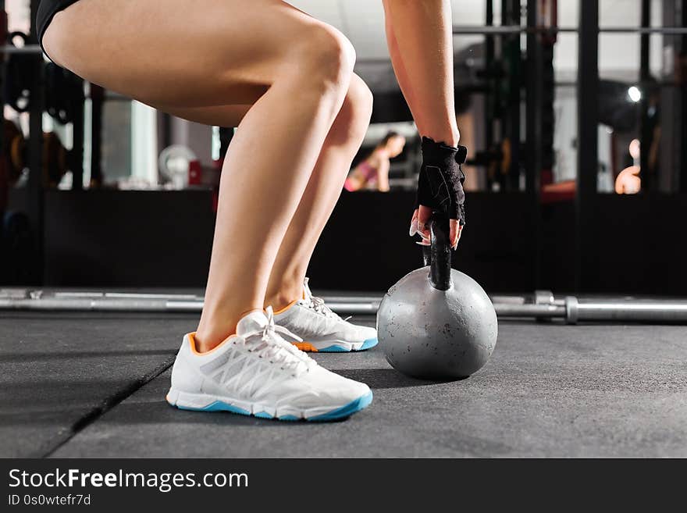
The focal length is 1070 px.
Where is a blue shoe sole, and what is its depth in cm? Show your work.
Location: (322, 417)
Edges: (176, 406), (371, 401)
Span in the image = sqrt((371 - 176)^2 + (406 - 401)^2) = 195 px
Physical span ≈ 25.3 cm
Distance = focal length * physical span / span in the image = 1070 * 25.3 / 195 = 138.8 cm
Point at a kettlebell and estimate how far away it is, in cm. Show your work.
Location: (436, 316)
Edges: (436, 211), (438, 379)
Span in the image = sqrt((438 - 436)^2 + (379 - 211)^2) = 168 px
Physical span ≈ 25.1 cm
Distance = focal length * physical span / span in the image = 1070 * 25.1 / 168 = 159.9 cm
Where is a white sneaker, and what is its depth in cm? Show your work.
Location: (261, 378)
Edges: (175, 364), (371, 393)
Span in the image = sqrt((371 - 175)^2 + (393 - 364)^2) = 198 px
Physical span ≈ 26.3 cm
Distance = focal length * physical span / span in the image = 1070 * 26.3 / 198 = 142.1 cm
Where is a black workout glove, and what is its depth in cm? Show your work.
Location: (443, 179)
Edges: (437, 142), (450, 219)
Span in the image = sqrt((450 - 437)^2 + (219 - 142)^2) = 78 px
Physical span ≈ 10.7 cm
Distance = focal length * physical span / span in the image = 1070 * 10.7 / 78 = 146.8 cm
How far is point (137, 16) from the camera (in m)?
1.395
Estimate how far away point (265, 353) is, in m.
1.413
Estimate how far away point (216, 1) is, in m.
1.381
